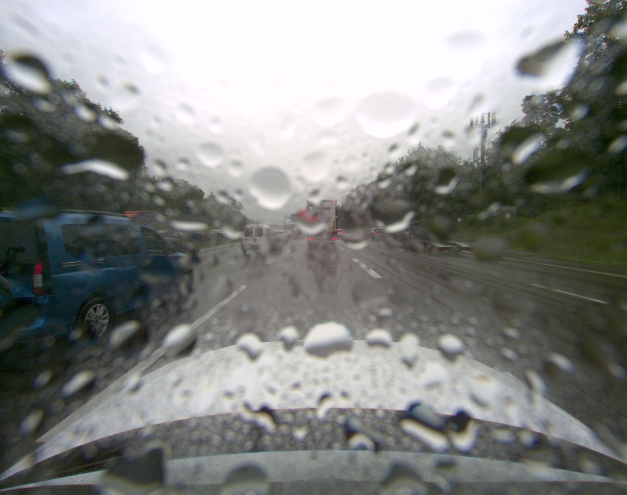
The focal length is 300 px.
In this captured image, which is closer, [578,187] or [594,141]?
[594,141]

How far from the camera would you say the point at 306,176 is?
24640 millimetres

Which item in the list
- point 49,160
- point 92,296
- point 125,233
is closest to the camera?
point 92,296

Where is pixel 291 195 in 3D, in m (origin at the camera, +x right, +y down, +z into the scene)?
(-1.83, -4.31, 24.72)

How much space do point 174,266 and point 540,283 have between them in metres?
9.13

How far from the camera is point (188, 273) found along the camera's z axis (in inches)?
272

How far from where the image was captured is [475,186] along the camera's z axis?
55.2 m

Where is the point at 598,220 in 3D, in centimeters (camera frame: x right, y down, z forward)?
(1559, -148, 1610)

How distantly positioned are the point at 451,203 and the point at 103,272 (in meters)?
48.7

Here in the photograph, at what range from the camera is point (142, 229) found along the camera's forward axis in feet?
17.8

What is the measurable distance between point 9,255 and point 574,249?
20.7 meters

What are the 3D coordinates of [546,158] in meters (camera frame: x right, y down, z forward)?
(21.43, -8.08, 26.70)

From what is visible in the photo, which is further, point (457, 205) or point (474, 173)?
point (474, 173)

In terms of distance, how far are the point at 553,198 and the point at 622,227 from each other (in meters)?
40.0

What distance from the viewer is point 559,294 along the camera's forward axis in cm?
677

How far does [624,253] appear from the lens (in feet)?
41.4

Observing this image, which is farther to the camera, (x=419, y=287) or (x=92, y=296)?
(x=419, y=287)

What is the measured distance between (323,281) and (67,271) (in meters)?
22.4

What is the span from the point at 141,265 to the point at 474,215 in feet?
171

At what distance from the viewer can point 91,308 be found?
160 inches

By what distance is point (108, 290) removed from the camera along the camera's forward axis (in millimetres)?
4302

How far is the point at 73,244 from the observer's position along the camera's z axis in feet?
11.9

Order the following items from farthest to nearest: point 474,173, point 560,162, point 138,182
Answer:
1. point 138,182
2. point 474,173
3. point 560,162
